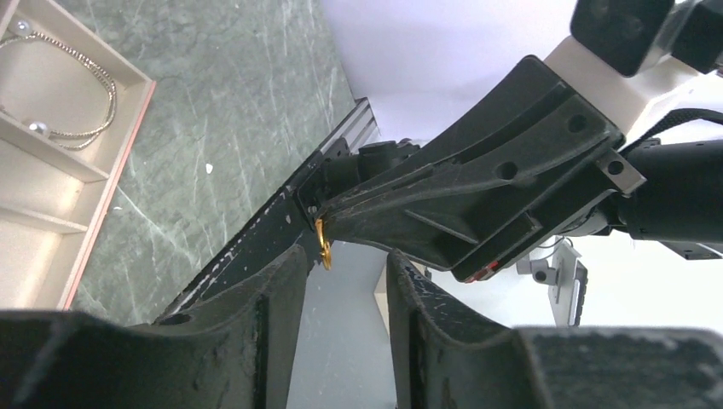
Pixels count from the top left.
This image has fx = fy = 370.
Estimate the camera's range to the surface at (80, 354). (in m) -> 0.033m.
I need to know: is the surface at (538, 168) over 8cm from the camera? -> Yes.
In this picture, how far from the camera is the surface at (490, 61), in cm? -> 68.5cm.
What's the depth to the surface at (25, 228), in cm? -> 22.2cm.
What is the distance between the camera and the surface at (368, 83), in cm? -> 77.6cm.
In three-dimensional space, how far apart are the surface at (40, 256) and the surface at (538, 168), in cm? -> 28.7cm.
